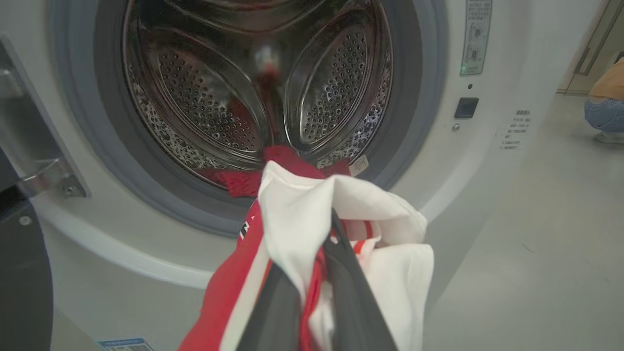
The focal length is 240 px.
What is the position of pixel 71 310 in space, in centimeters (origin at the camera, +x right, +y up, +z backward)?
(-33.5, -17.3, -30.9)

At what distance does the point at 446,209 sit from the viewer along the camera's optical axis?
0.940 feet

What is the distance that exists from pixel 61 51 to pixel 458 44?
0.309 m

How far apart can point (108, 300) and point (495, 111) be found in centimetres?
51.3

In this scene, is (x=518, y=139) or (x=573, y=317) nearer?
(x=518, y=139)

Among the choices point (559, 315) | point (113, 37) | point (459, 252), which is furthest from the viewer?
point (559, 315)

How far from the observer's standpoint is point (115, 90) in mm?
200

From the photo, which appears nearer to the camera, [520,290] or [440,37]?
[440,37]

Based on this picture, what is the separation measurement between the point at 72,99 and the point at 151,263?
0.184 meters

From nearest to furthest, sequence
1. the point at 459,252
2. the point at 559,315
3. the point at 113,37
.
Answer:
the point at 113,37
the point at 459,252
the point at 559,315

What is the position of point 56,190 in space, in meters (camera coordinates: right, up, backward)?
(-0.238, -0.004, -0.208)

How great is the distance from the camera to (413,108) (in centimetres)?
22.8

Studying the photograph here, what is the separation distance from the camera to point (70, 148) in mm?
198

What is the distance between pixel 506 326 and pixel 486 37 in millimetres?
687

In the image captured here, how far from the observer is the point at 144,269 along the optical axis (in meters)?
0.270

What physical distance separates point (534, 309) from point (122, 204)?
3.086 feet

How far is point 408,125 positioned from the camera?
23.6cm

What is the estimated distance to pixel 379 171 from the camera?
26.7cm

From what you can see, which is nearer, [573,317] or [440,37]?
[440,37]

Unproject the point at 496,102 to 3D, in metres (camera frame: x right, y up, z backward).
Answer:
(0.178, 0.081, -0.224)

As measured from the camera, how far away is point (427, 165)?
0.264 meters

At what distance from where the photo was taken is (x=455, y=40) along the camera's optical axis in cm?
19.6

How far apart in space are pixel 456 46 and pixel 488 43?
0.027m
